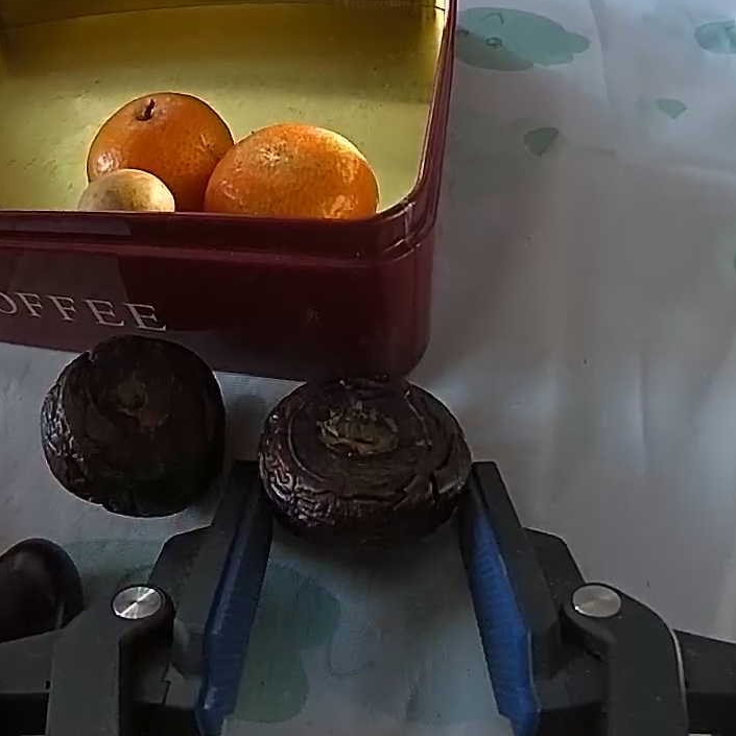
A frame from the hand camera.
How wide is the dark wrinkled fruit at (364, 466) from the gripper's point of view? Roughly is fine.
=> 37 millimetres
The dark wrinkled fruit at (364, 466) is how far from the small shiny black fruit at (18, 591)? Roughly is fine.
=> 70 millimetres
